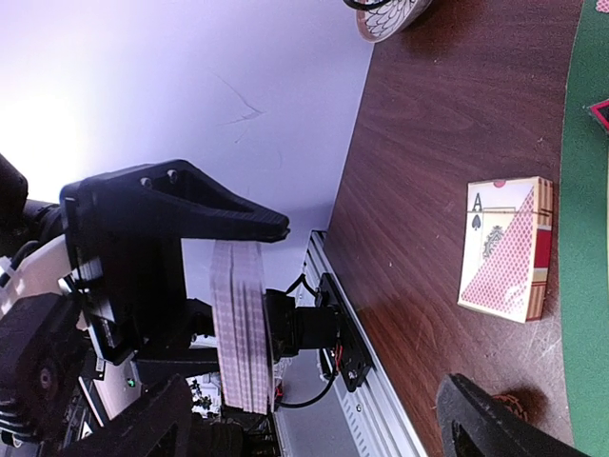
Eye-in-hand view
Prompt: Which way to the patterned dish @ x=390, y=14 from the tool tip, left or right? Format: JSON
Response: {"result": "right"}

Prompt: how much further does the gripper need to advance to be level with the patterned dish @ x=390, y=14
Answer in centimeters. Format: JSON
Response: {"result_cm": 38.0}

